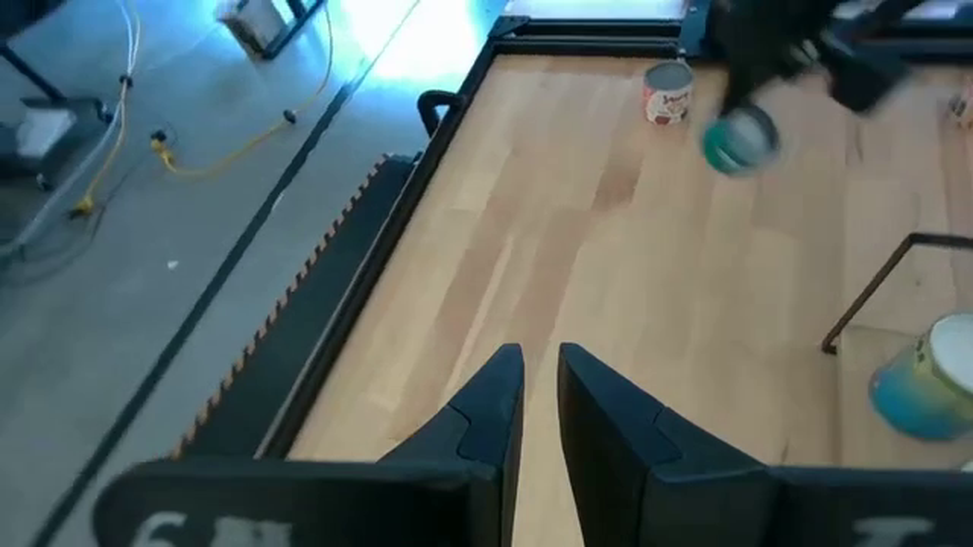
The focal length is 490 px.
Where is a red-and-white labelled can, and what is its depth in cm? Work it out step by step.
Position in the image: (668, 96)
Edges: (668, 61), (668, 123)
Size in pixels = 123 - 61 = 62 px
Real size: about 8.3 cm
Depth = focal length * real size / size in pixels = 490 * 8.3 / 62 = 65.6 cm
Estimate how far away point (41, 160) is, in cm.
254.2
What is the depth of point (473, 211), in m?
0.678
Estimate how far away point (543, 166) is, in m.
0.697
